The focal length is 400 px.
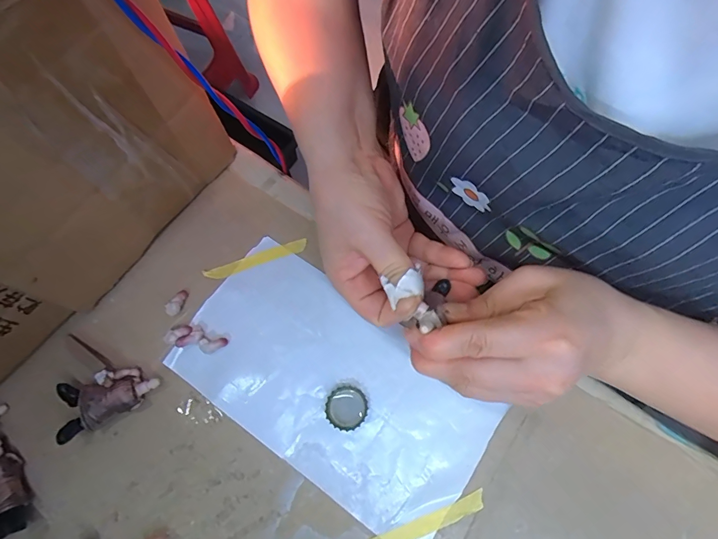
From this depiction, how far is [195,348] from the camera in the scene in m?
0.286

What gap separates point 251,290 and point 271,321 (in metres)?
0.028

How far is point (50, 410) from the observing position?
0.278 metres

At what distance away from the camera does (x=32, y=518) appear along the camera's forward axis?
0.836 feet

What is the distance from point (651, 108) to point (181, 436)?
1.074ft

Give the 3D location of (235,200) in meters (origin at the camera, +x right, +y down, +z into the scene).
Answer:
(-0.104, -0.058, 0.336)

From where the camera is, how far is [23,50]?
18.0cm

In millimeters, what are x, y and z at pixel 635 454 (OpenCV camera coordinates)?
(183, 123, 265)

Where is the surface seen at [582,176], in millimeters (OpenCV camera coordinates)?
(112, -46, 199)

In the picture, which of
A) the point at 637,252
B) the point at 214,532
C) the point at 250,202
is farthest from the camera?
the point at 250,202

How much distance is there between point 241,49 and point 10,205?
1333 mm

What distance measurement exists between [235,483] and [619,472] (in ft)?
0.823

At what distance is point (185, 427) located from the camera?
0.272m

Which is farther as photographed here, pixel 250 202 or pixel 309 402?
pixel 250 202

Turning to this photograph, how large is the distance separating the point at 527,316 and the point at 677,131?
0.107 m

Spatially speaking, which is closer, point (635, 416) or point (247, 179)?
point (635, 416)

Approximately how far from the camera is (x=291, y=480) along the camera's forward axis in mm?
261

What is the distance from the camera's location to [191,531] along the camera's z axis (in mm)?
252

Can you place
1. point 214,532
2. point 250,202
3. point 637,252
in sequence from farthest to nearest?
point 250,202, point 214,532, point 637,252

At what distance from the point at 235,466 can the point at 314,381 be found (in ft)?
0.242

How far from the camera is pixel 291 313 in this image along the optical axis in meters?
0.298

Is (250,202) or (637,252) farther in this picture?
(250,202)

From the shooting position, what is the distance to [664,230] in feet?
0.683
